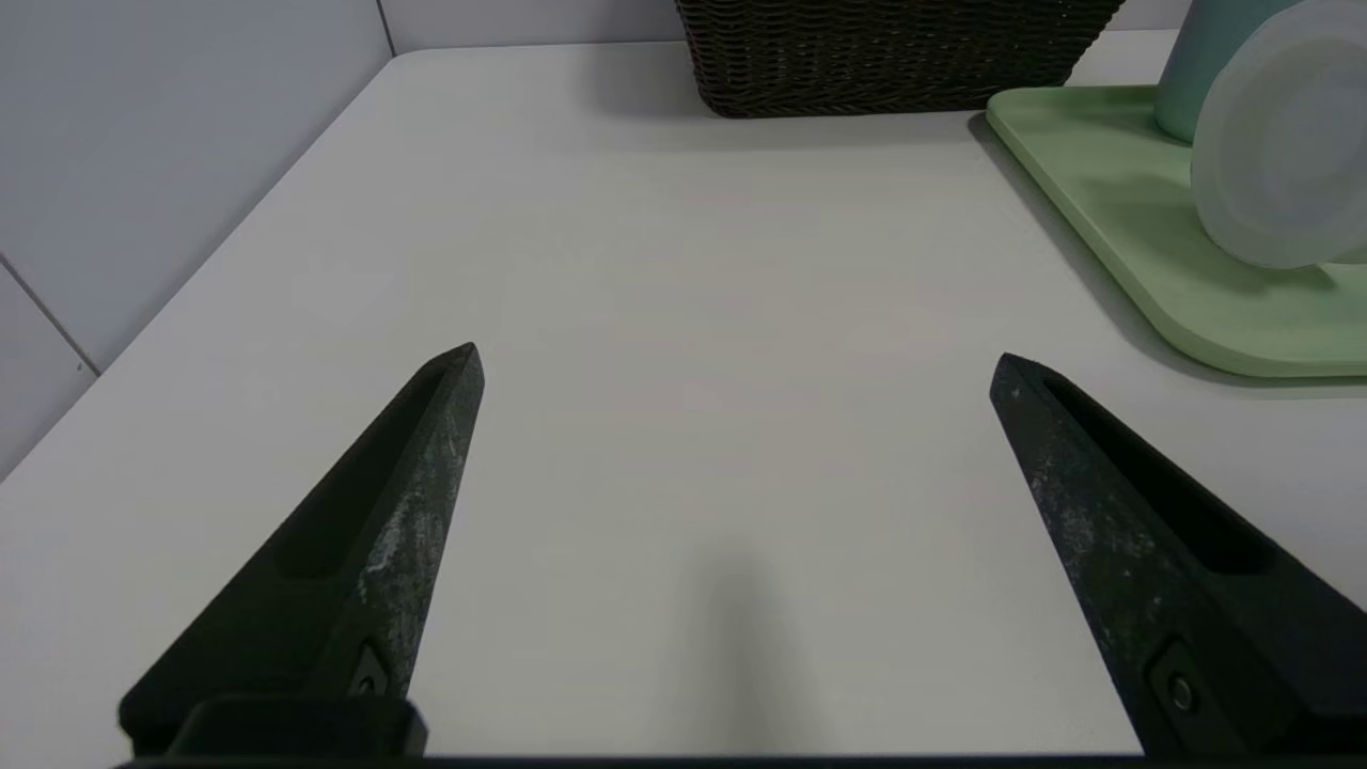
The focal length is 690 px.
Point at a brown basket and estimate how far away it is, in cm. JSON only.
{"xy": [795, 57], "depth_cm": 40.6}
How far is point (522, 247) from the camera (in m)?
0.339
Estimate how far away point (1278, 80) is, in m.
0.287
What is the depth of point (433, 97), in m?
0.492
